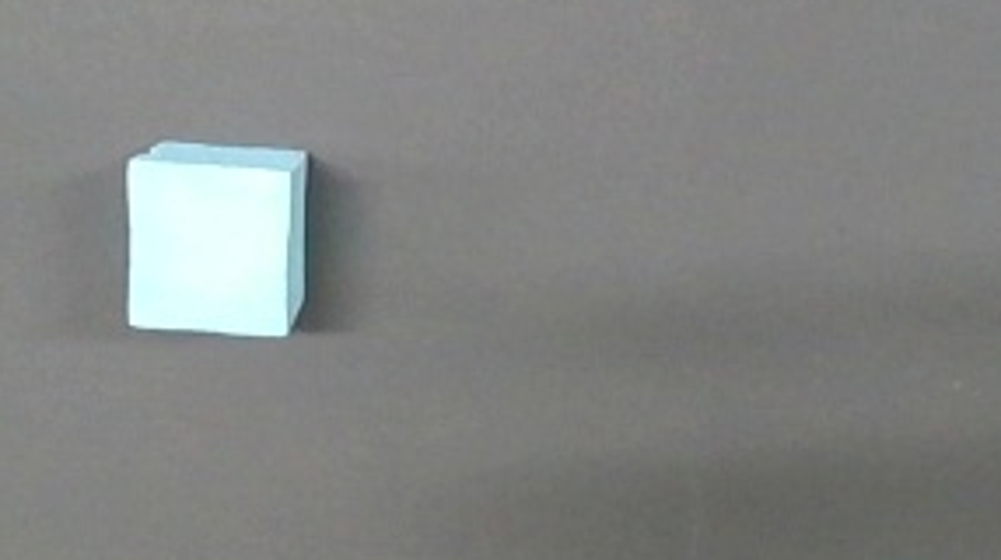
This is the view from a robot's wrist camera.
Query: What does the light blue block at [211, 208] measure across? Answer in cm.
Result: My estimate is 6.0 centimetres.
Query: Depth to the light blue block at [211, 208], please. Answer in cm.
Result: I'd estimate 47.7 centimetres.
